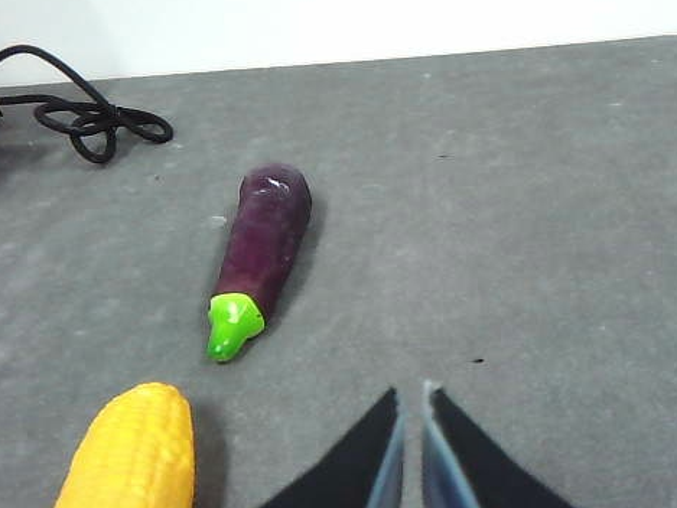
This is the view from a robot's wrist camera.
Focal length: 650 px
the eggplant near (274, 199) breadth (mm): 36
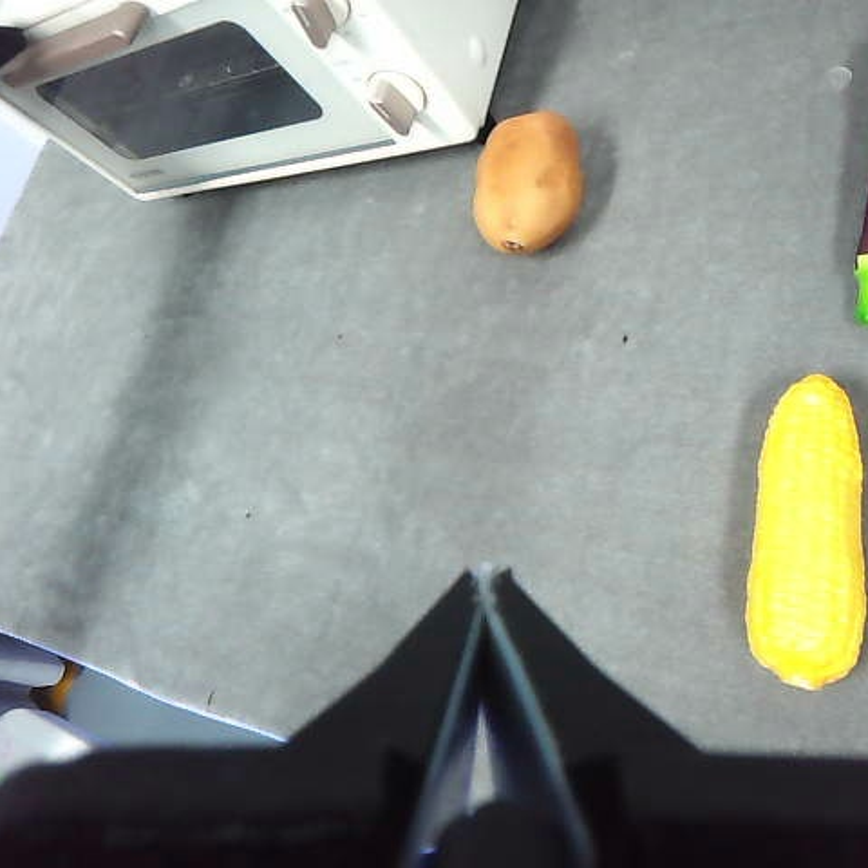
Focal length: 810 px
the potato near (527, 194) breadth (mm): 62
